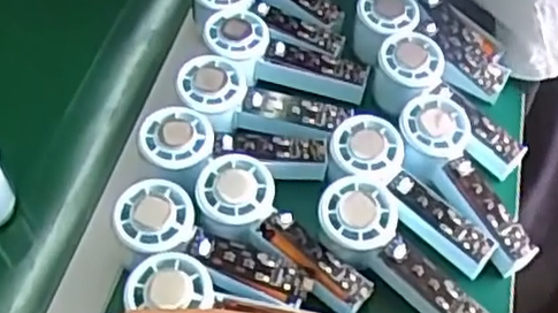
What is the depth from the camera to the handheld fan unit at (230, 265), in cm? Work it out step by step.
Edges: (112, 226), (299, 275)
Real size across the line of sight: about 14.1 cm
Size in the image = sqrt((299 - 112)^2 + (275 - 226)^2) = 193 px
Focal length: about 770 px
Depth = focal length * real size / size in the image = 770 * 14.1 / 193 = 56.3 cm
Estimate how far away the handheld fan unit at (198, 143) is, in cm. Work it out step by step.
Edges: (137, 130), (324, 175)
Real size across the line of sight: about 15.7 cm
Size in the image = sqrt((324 - 137)^2 + (175 - 130)^2) = 192 px
Depth = focal length * real size / size in the image = 770 * 15.7 / 192 = 63.0 cm
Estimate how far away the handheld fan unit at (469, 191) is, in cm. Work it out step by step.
Edges: (413, 98), (507, 277)
Real size across the line of sight: about 16.2 cm
Size in the image = sqrt((507 - 413)^2 + (277 - 98)^2) = 202 px
Depth = focal length * real size / size in the image = 770 * 16.2 / 202 = 61.8 cm
